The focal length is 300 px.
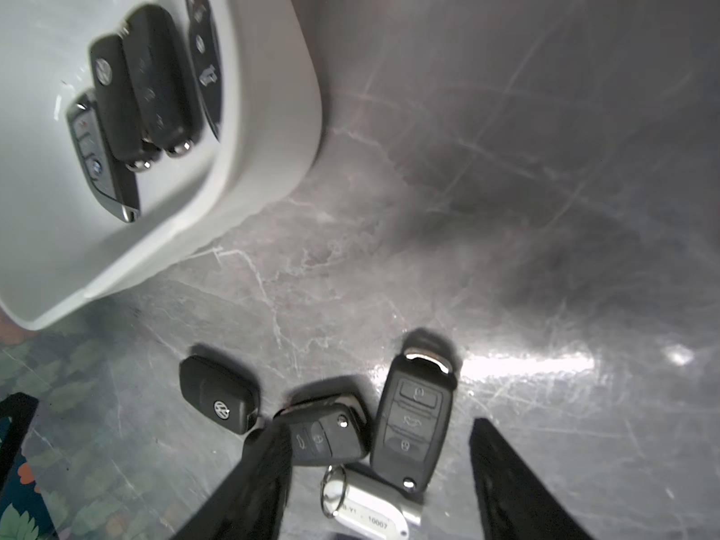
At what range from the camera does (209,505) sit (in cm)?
6.7

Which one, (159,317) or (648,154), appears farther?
(159,317)

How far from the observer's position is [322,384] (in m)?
0.186

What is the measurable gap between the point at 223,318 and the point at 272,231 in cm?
7.7

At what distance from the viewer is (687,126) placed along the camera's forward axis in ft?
0.302

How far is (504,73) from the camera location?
4.33 inches

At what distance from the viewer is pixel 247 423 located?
0.205 meters

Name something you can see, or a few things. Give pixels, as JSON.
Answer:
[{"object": "storage box", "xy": [271, 118]}]

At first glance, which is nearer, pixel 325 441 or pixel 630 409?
pixel 630 409

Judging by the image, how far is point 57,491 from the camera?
0.457 meters

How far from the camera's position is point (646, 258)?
10.4cm

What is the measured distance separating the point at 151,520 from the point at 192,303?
0.270 metres

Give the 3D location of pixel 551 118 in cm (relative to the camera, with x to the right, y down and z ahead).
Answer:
(7.0, -5.2, 10.7)

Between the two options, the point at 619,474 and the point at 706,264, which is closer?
the point at 706,264

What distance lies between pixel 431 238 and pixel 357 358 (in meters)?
0.076

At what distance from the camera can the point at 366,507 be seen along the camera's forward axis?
0.176 m

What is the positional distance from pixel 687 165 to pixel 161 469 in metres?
0.418

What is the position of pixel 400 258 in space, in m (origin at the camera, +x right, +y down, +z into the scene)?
(0.020, -0.005, 0.145)
